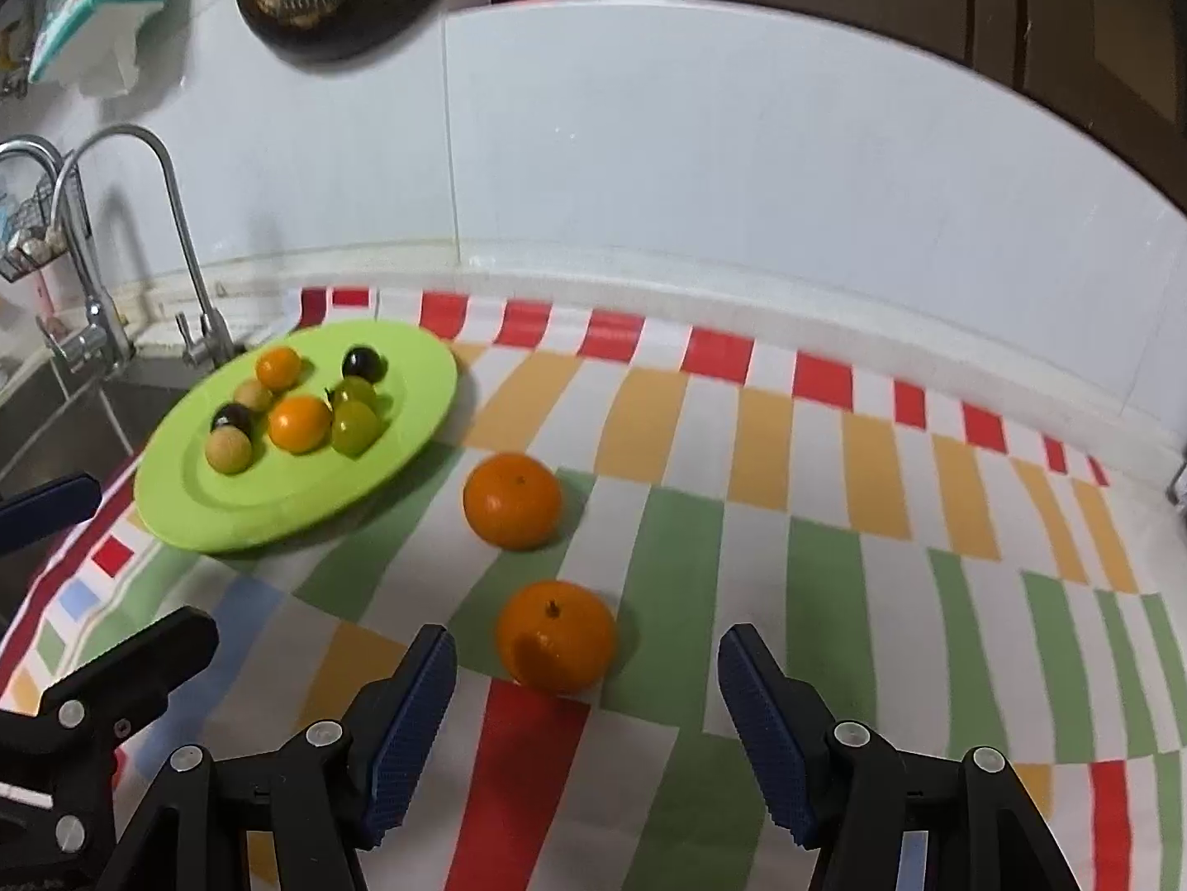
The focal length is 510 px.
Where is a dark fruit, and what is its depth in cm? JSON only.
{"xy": [362, 361], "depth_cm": 28.9}
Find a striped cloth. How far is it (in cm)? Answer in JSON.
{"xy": [926, 559], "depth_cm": 21.1}
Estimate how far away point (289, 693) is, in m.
0.16
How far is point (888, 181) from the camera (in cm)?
23.3
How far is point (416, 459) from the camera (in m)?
0.26
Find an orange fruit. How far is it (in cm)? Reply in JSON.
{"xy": [513, 496], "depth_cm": 19.8}
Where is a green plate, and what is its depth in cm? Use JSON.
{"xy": [192, 507], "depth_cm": 21.5}
